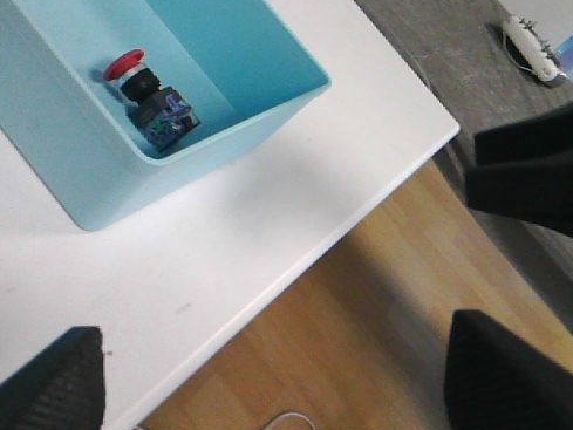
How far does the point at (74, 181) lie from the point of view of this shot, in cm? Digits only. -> 36.6
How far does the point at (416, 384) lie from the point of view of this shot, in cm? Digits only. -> 146.2
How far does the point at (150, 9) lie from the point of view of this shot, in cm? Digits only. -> 53.1
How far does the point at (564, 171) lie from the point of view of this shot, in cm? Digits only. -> 28.7
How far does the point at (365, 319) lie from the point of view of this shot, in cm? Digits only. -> 146.8
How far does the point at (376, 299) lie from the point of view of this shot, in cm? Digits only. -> 152.8
